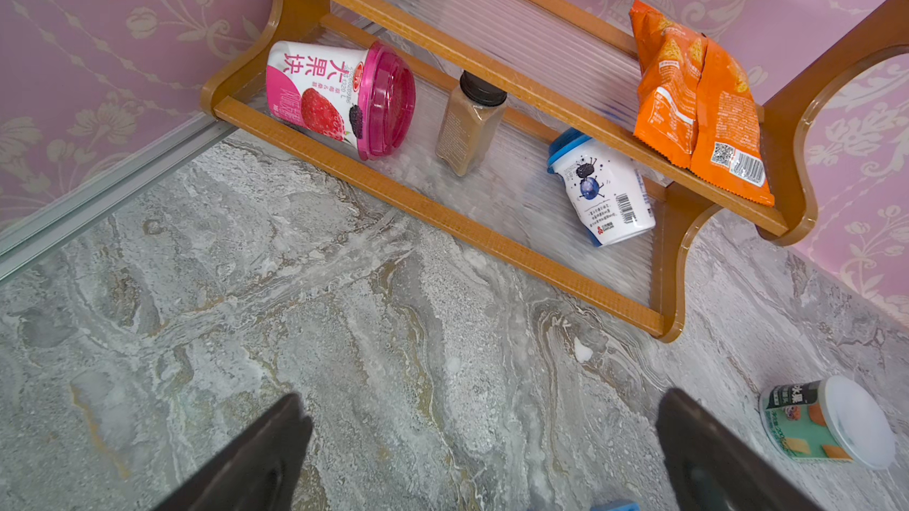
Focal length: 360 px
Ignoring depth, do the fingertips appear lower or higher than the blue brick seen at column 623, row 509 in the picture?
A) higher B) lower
A)
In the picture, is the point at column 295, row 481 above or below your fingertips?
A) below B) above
A)
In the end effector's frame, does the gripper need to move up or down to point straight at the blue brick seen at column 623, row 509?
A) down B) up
A)
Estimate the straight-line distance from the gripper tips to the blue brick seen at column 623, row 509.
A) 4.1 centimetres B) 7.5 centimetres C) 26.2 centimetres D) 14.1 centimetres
C)
